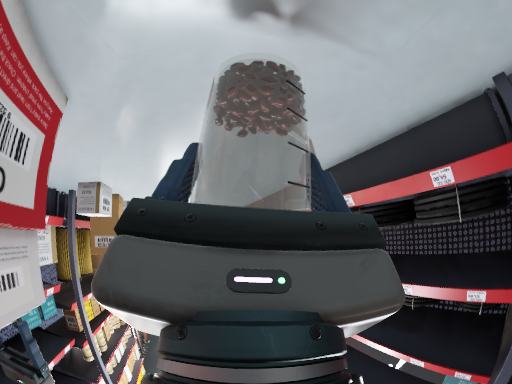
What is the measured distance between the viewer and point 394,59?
0.610ft

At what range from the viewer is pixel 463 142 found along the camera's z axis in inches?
9.67

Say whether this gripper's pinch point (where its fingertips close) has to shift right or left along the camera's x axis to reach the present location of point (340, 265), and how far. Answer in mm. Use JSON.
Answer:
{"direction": "right", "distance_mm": 31}

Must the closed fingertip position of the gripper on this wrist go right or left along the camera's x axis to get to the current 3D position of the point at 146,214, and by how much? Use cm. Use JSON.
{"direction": "left", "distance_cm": 4.0}

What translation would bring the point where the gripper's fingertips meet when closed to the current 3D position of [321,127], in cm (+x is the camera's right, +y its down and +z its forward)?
(14.8, -11.4, 24.7)

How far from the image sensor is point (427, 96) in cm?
25.1

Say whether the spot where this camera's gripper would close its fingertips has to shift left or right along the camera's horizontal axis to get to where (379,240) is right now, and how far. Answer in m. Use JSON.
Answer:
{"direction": "right", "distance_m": 0.055}

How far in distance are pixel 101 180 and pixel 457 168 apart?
42.02 inches

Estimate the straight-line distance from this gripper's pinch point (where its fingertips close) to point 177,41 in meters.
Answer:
0.16

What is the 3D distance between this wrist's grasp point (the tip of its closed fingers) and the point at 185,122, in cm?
24.7

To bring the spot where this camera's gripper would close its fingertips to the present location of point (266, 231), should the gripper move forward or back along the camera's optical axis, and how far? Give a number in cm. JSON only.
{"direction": "back", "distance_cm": 9.1}

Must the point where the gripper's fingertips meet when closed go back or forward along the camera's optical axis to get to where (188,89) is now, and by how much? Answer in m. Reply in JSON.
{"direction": "forward", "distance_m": 0.092}

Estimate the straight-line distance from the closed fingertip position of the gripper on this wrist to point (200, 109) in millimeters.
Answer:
207

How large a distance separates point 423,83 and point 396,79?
0.06m

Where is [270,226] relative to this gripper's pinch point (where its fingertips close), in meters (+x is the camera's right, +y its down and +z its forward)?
(0.008, 0.042, -0.089)

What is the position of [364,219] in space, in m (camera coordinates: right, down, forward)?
(0.049, 0.012, 0.080)

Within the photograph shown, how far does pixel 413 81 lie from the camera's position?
0.727ft

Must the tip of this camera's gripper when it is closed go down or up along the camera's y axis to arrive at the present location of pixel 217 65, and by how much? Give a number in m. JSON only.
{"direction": "up", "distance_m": 0.132}

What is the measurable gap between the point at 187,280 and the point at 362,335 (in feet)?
2.66

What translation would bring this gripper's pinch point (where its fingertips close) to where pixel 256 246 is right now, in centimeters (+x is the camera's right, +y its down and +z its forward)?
(0.3, 4.7, -9.7)
